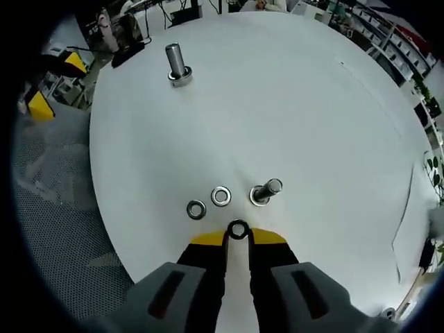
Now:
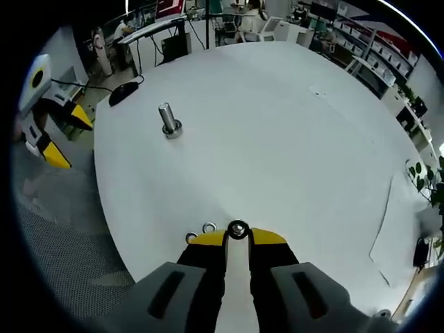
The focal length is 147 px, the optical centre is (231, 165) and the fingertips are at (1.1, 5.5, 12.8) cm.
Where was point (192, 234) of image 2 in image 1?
[196, 204]
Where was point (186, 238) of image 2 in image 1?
[187, 209]
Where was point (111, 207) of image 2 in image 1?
[101, 173]
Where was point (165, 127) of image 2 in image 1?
[171, 72]
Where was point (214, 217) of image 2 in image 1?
[225, 181]
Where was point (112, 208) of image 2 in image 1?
[101, 174]
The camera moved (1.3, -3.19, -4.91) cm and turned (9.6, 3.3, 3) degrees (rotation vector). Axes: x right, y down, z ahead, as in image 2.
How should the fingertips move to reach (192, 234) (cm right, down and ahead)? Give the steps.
Match in image 1: (196, 204)
Lens distortion: small
With the camera's turn undone = (196, 204) rotated by (-9.6, -3.3, -3) degrees = (187, 235)
Disparity in x = 187 − 192 = -5 px, too small to triangulate
Depth ≈ 18.0 cm
Right of the camera ≈ -5.3 cm
Down from the camera ≈ 9.5 cm
Offset = (right, down, depth) − fingertips = (-5.3, 9.5, 18.0) − (1.1, 5.5, 12.8) = (-6.4, 4.0, 5.2) cm
Between the fingers? no
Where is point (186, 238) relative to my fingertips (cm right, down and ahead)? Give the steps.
Match in image 1: (187, 209)
Lens distortion: too large to triangulate
Depth ≈ 17.7 cm
Right of the camera ≈ -6.2 cm
Down from the camera ≈ 10.1 cm
Offset = (right, down, depth) − fingertips = (-6.2, 10.1, 17.7) − (1.1, 5.5, 12.8) = (-7.3, 4.6, 4.9) cm
Between the fingers? no
